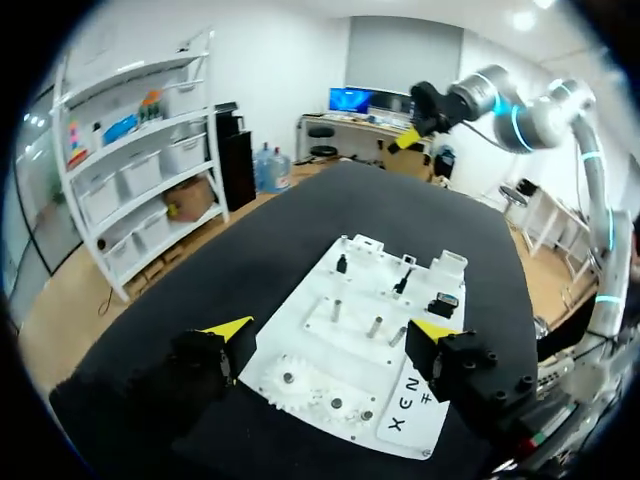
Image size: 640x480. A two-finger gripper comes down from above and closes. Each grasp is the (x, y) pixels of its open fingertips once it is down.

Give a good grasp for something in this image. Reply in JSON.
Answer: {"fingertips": [[342, 247], [387, 254]]}

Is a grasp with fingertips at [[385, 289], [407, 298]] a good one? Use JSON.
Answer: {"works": true}

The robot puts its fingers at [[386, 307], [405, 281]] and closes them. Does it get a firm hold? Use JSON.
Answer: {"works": true}

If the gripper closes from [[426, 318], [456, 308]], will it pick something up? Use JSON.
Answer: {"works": true}

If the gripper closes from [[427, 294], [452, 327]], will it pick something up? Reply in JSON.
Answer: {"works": true}

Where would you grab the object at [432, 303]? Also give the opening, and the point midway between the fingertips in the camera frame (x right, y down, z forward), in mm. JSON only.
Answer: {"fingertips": [[435, 293], [445, 330]], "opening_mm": 65, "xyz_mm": [156, 94, 259]}

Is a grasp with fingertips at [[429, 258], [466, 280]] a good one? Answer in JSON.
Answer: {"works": true}

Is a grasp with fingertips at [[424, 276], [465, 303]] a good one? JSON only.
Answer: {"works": false, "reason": "misses"}

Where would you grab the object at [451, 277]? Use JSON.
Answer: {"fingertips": [[425, 260], [469, 280]]}

